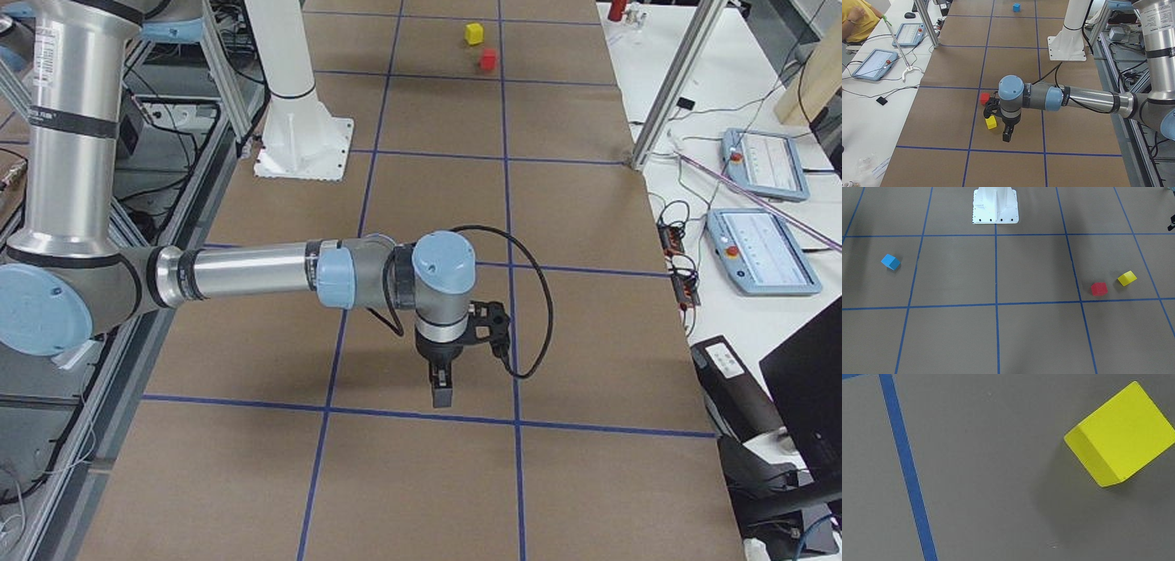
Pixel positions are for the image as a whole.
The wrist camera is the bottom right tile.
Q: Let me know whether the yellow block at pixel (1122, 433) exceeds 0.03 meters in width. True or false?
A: True.
